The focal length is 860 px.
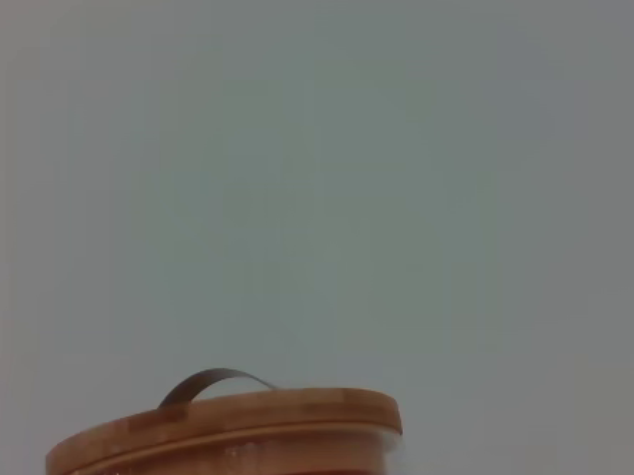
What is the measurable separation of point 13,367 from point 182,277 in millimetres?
132

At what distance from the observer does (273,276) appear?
50.1 cm

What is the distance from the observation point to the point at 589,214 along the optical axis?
449mm

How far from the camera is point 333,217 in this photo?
1.630 feet

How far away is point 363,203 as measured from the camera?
0.493m

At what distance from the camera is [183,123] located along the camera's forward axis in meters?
0.543

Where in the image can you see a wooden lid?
(224, 432)

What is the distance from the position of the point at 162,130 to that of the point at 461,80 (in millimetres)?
190

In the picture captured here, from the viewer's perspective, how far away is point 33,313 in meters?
0.555

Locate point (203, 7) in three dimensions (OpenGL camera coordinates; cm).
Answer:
(-7.2, 14.7, -55.6)

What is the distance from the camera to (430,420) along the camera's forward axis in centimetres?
45.2

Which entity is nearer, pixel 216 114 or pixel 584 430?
pixel 584 430

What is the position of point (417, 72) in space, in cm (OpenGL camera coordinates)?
(5.8, 9.5, -49.9)

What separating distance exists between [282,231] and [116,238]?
11.1cm

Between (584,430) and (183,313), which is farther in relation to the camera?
(183,313)

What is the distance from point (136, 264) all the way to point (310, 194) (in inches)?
4.68

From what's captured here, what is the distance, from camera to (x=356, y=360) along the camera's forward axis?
0.474 meters

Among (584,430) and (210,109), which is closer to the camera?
(584,430)
